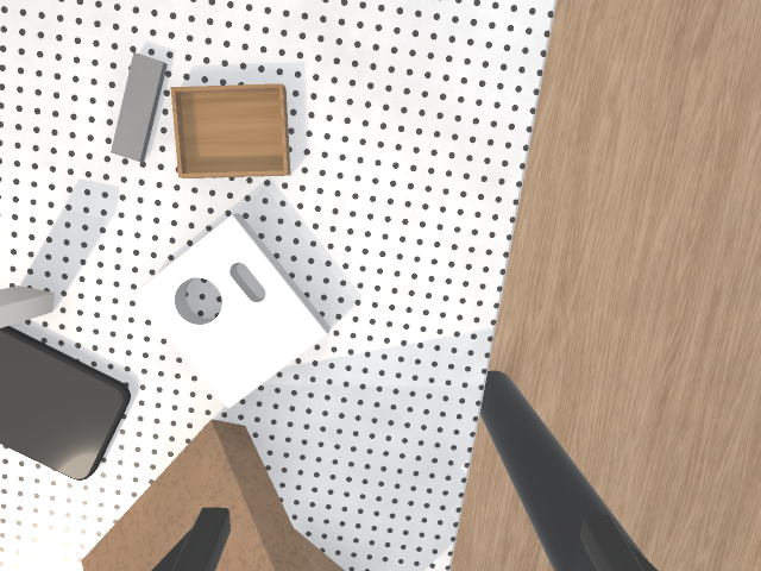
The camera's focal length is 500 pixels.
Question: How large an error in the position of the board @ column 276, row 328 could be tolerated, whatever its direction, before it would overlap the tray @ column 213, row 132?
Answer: 2.3 centimeters

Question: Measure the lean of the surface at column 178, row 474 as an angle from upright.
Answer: 46 degrees

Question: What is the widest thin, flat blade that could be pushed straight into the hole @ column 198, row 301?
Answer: 2.9 centimeters

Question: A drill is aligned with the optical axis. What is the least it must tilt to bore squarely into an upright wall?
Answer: 81 degrees

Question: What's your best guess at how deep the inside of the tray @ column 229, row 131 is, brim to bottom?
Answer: 0.8 centimeters

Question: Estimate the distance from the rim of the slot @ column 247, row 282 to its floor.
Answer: 1.5 centimeters

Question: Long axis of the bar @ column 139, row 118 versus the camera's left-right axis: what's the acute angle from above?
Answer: 72 degrees

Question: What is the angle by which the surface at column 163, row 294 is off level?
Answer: 0 degrees

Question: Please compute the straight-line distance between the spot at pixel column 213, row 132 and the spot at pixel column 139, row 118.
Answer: 4.4 centimeters

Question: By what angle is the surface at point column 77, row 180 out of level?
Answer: 0 degrees

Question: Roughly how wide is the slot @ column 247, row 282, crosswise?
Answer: 1.1 centimeters

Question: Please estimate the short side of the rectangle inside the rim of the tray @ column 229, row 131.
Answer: 4.8 centimeters

